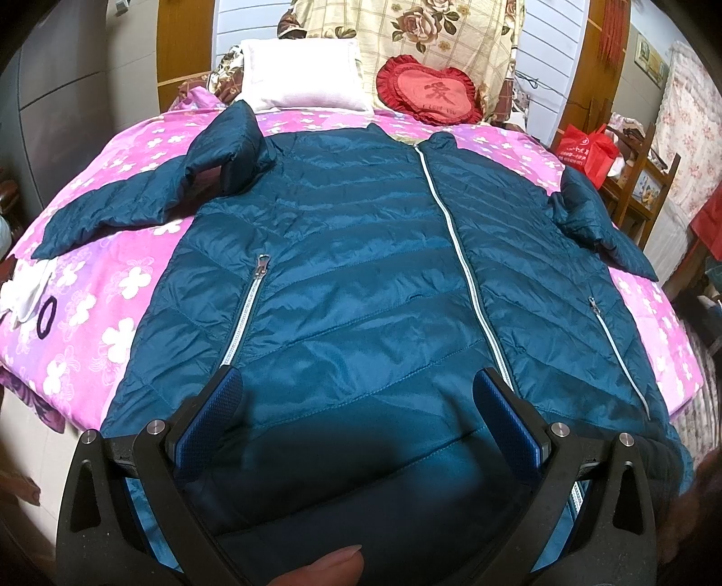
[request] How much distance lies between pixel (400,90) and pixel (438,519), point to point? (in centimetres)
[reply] The vector from pixel (400,90) to pixel (438,519) has a length of 118.9 cm.
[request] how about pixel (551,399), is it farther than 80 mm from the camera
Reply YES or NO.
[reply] YES
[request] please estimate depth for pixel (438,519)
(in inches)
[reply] The distance from the camera to pixel (438,519) is 3.8 in.
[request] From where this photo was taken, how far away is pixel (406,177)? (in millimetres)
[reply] Pixel (406,177) lies at roughly 364 mm from the camera.
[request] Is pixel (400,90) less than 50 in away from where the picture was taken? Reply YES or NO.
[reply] YES
